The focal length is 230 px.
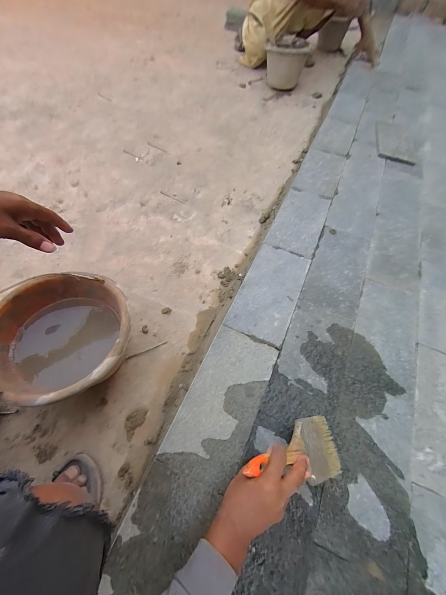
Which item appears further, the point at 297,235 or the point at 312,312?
the point at 297,235

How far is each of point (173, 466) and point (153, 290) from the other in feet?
1.448

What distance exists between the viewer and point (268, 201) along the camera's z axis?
89.0 centimetres

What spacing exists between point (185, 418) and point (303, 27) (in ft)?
6.949

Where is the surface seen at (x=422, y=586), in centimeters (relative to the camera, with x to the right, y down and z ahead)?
(31.5, 46.1, 32.7)

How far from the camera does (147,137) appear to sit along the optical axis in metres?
1.099

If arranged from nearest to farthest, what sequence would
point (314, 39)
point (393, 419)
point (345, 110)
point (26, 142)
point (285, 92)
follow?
point (393, 419)
point (26, 142)
point (345, 110)
point (285, 92)
point (314, 39)

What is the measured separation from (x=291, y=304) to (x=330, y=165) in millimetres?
656

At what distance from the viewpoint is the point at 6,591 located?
0.111m

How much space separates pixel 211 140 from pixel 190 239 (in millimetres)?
602

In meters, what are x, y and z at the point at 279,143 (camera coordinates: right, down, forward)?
(0.253, -0.682, 1.108)

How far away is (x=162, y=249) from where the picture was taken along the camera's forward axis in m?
0.744

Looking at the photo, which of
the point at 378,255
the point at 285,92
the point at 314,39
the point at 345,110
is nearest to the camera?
the point at 378,255

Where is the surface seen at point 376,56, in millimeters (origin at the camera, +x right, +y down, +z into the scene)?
(915, -1420, 1514)

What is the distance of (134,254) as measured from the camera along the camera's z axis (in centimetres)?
73.0

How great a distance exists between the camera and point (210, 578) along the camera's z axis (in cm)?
23.5

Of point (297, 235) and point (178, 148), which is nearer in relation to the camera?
point (297, 235)

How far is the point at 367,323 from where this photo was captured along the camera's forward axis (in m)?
0.579

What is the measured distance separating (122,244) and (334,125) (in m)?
1.069

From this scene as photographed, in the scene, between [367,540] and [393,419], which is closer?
[367,540]

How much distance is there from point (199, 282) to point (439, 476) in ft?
2.219

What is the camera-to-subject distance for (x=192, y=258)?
73.2 centimetres

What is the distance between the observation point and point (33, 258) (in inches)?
26.67
